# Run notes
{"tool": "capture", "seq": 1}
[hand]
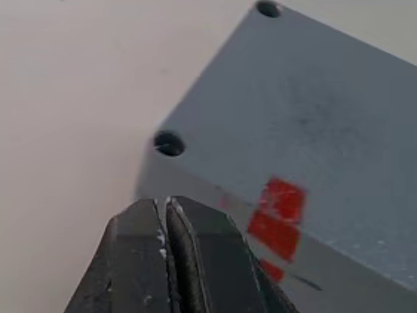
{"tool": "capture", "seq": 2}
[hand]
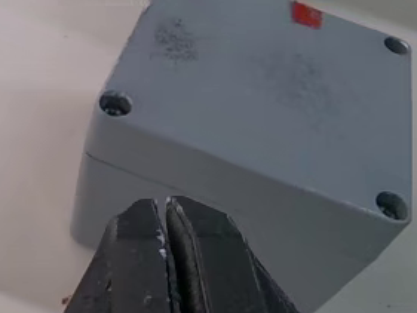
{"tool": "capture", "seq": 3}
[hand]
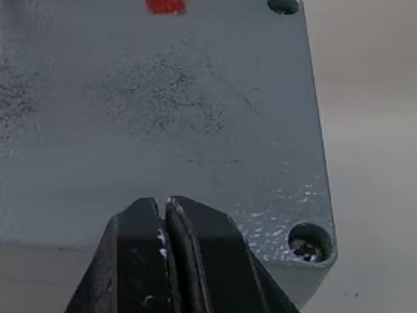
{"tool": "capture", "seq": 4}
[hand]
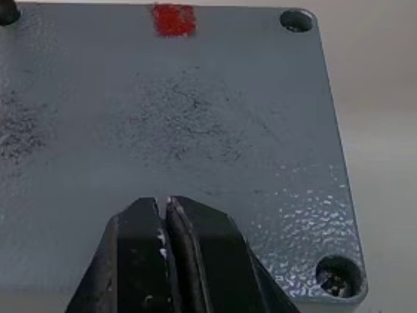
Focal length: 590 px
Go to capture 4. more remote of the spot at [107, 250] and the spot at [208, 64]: the spot at [208, 64]
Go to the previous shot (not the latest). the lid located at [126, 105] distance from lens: 10.8cm
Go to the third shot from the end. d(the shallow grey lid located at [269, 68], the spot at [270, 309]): 8.6cm
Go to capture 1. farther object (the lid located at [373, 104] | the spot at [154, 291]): the lid located at [373, 104]
